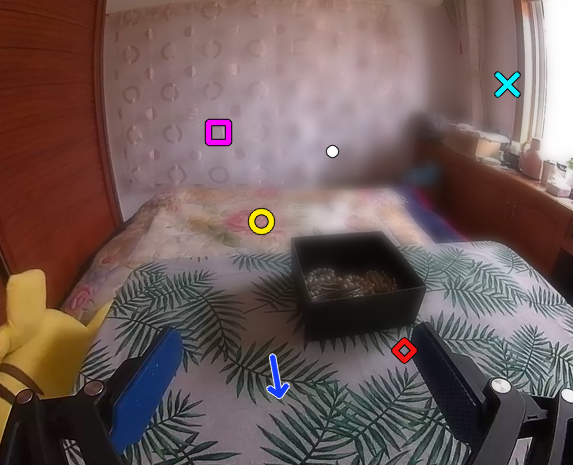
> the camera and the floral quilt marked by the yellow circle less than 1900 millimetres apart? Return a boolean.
true
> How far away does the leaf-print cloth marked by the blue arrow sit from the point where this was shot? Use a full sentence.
The distance from the camera to the leaf-print cloth marked by the blue arrow is 224 millimetres.
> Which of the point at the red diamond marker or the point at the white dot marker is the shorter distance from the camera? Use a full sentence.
Of the point at the red diamond marker and the point at the white dot marker, the lower depth value goes to the point at the red diamond marker.
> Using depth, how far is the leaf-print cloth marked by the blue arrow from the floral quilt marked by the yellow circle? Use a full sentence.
Measured point to point, the leaf-print cloth marked by the blue arrow and the floral quilt marked by the yellow circle are 1013 millimetres apart.
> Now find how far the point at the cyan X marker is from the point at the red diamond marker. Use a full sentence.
As the crow flies, the point at the red diamond marker to the point at the cyan X marker is 2191 millimetres.
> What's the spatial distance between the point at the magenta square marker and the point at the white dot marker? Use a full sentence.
The point at the magenta square marker and the point at the white dot marker are 874 millimetres apart.
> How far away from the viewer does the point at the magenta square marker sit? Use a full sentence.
The distance from the camera to the point at the magenta square marker is 1971 millimetres.
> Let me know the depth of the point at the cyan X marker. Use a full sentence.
In camera coordinates, the point at the cyan X marker has a depth of 1370 millimetres.
